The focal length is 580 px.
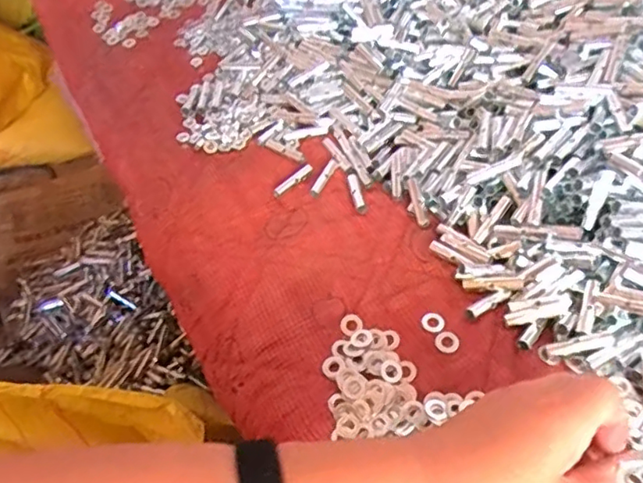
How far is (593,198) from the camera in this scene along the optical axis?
41.8 centimetres

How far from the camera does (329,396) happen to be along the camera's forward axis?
0.396 metres

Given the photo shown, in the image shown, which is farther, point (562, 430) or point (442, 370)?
point (442, 370)

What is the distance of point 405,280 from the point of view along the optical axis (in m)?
0.443

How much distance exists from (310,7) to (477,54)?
0.187m

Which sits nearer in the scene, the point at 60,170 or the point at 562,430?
the point at 562,430

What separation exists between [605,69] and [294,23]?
316 mm

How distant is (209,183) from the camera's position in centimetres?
53.5

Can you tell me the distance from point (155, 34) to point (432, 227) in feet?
1.467

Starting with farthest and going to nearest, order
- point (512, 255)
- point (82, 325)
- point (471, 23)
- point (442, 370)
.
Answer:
point (82, 325) → point (471, 23) → point (512, 255) → point (442, 370)

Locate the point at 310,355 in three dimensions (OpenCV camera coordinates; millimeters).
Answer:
(-8, 80, 411)

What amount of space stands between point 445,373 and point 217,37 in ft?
1.552

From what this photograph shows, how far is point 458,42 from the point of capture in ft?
1.927

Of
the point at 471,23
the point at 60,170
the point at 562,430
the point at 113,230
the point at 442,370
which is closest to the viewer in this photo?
the point at 562,430

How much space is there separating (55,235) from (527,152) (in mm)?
851

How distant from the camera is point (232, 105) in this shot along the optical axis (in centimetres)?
58.4

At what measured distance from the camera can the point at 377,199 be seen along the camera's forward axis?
50.5cm

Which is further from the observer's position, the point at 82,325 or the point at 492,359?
the point at 82,325

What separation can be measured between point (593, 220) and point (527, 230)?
4.6 centimetres

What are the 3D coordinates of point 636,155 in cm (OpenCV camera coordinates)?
(22.6, -6.2, 41.9)

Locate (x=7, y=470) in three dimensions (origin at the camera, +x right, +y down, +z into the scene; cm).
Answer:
(-14.0, 10.2, 26.0)

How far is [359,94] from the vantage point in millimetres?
579

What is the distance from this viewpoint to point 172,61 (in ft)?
2.149
